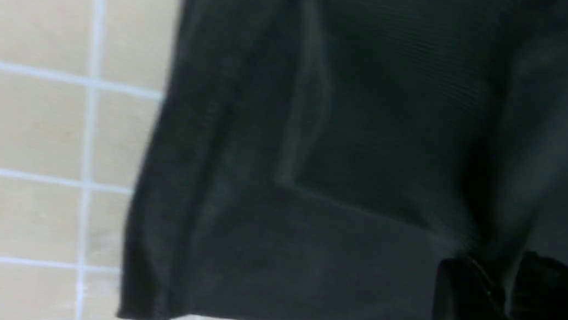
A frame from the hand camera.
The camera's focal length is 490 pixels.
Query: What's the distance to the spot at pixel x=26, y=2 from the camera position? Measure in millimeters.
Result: 138
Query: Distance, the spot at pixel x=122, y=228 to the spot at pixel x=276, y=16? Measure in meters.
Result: 0.096
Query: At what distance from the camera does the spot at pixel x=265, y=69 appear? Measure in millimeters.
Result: 153
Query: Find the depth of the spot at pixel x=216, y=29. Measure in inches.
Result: 5.7
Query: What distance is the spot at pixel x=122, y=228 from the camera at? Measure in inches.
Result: 7.2
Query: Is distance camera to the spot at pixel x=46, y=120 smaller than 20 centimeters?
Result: Yes.
